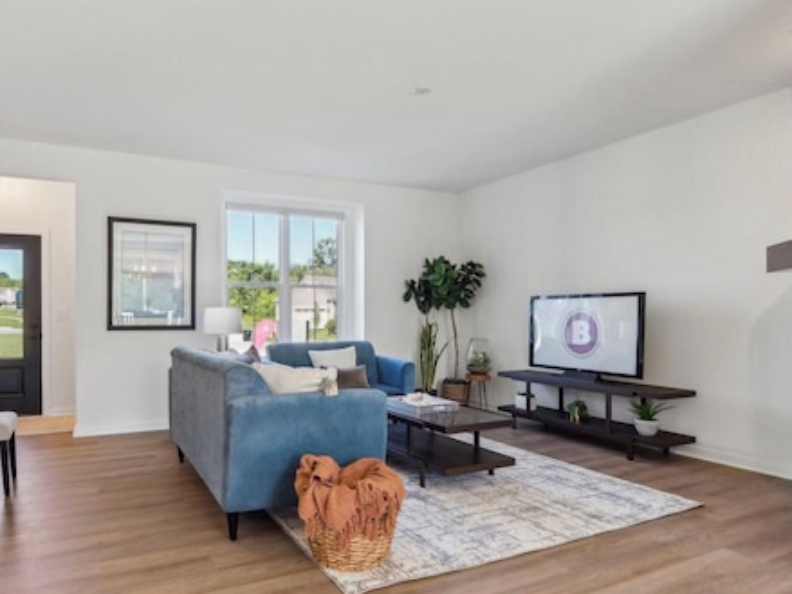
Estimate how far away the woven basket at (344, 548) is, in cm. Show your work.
Edges: (306, 542), (392, 545)
Real span ≈ 35.9 cm
Span in pixels = √((392 − 306)² + (545 − 542)²) = 86 px
Focal length ≈ 560 px
Depth = focal length × real span ÷ span in pixels = 560 × 35.9 ÷ 86 = 233.8 cm
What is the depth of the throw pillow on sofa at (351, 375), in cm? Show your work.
Edges: (336, 377), (368, 377)
Real span ≈ 28.3 cm
Span in pixels = 368 − 336 = 32 px
Depth = focal length × real span ÷ span in pixels = 560 × 28.3 ÷ 32 = 495.2 cm
